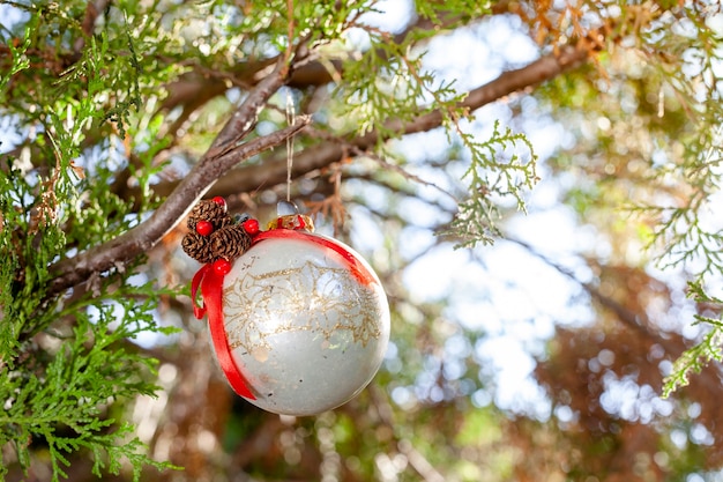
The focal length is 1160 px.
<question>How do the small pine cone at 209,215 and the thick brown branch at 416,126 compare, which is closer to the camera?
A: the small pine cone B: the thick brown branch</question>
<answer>A: the small pine cone</answer>
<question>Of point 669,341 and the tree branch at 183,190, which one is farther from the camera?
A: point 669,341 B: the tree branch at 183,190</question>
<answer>A: point 669,341</answer>
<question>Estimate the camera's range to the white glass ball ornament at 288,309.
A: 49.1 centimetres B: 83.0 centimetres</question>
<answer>A: 49.1 centimetres</answer>
